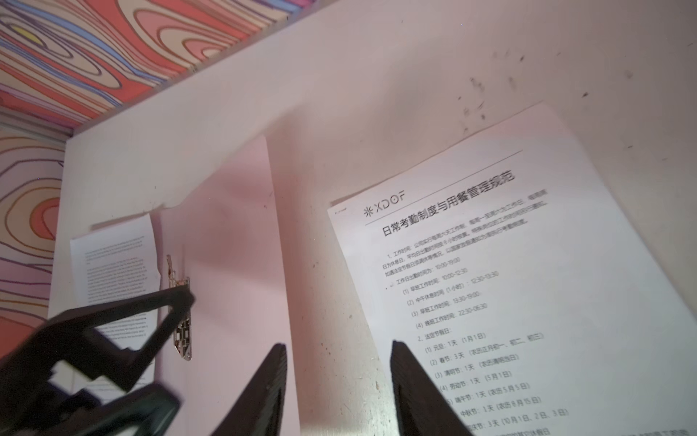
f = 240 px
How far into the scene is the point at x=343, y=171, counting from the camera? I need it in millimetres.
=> About 271 mm.
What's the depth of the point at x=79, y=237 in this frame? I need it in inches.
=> About 19.2 in.
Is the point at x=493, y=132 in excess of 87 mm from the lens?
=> Yes.
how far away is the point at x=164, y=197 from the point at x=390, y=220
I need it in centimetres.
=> About 36.5 cm.
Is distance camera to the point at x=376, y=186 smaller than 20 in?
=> Yes.
